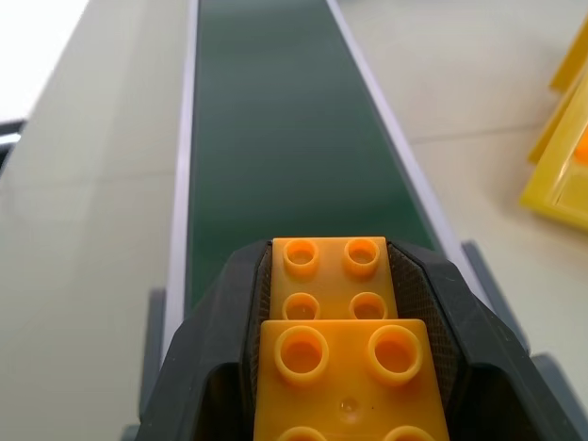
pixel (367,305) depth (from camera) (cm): 8.8
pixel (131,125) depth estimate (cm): 29.9
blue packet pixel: no blue packet in view
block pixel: (348,358)
